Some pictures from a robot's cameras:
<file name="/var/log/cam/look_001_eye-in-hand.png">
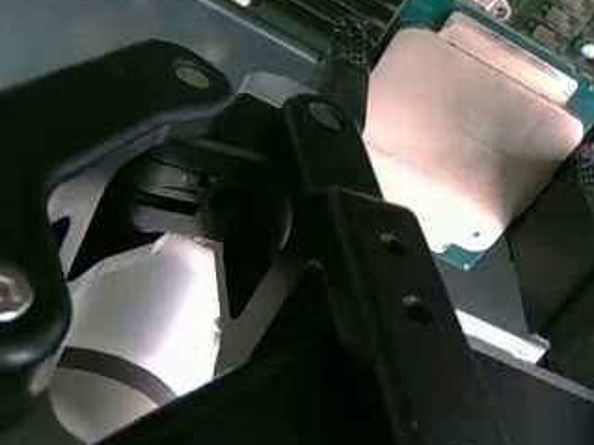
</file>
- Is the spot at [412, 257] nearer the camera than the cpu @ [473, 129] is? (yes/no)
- Yes
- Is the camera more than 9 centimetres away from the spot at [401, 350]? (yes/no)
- No
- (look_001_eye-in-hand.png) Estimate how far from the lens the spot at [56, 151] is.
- 8.5 centimetres
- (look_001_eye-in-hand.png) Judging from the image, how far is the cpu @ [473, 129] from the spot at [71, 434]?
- 9.6 centimetres
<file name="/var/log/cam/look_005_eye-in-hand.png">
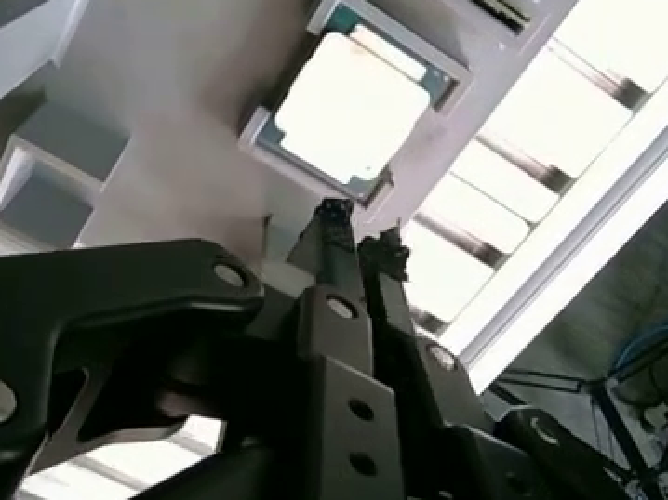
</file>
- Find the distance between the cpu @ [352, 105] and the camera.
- 25.8 centimetres
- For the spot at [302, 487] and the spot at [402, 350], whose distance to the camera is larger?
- The spot at [402, 350]
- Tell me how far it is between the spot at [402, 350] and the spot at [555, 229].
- 19.9 centimetres
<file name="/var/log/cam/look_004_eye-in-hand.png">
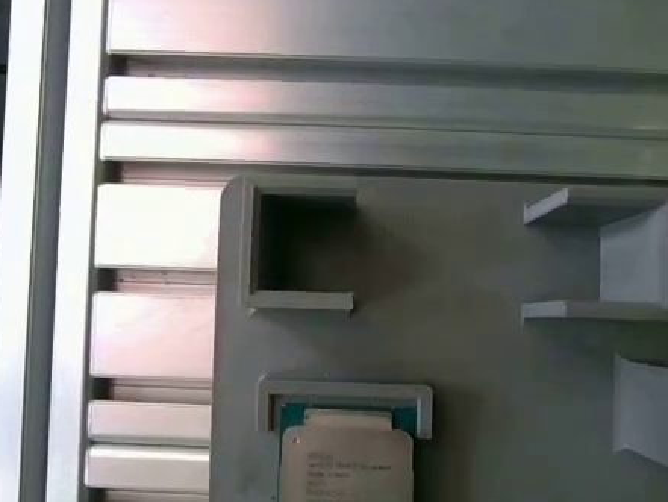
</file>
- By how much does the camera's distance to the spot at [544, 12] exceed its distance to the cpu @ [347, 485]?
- 3.9 centimetres
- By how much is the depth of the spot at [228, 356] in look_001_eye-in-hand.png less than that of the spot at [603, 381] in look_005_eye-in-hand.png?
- 117.7 centimetres
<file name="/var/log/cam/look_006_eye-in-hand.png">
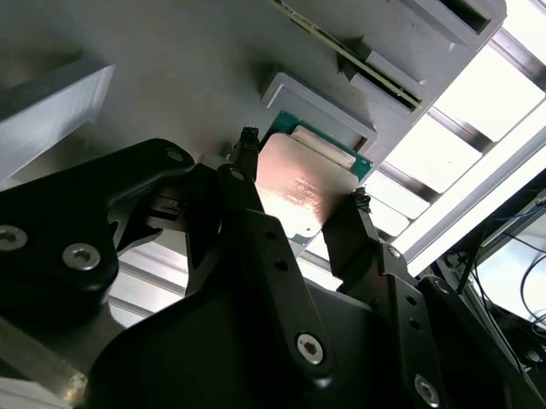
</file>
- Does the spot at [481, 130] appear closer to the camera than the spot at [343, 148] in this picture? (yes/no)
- No
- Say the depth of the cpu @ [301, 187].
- 14.4 centimetres
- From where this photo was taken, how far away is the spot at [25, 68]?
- 16.5 centimetres
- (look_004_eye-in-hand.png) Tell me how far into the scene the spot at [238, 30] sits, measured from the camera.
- 22.8 centimetres
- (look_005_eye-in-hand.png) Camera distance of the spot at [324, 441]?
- 8.3 centimetres
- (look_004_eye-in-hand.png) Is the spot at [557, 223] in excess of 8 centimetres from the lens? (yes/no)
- Yes
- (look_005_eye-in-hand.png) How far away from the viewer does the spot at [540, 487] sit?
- 9.4 centimetres
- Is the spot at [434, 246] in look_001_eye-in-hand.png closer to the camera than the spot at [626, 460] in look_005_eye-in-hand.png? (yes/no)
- Yes
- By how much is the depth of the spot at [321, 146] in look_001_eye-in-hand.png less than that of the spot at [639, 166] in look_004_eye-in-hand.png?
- 12.1 centimetres
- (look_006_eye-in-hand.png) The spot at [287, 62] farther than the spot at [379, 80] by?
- 2.1 centimetres
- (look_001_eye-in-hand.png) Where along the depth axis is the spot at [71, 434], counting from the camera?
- 6.9 centimetres
